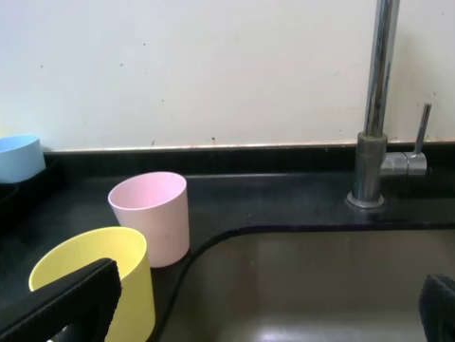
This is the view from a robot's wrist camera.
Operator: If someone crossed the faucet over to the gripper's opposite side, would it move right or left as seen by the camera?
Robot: left
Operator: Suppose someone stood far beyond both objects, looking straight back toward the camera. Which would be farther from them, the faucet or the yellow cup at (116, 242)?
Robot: the yellow cup
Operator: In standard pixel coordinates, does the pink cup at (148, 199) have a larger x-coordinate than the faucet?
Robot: no
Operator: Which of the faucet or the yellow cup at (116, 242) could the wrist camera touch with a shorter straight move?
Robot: the yellow cup
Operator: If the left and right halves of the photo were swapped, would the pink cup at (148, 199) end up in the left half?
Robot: no
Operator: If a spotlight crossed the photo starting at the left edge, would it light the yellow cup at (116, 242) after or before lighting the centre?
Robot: before
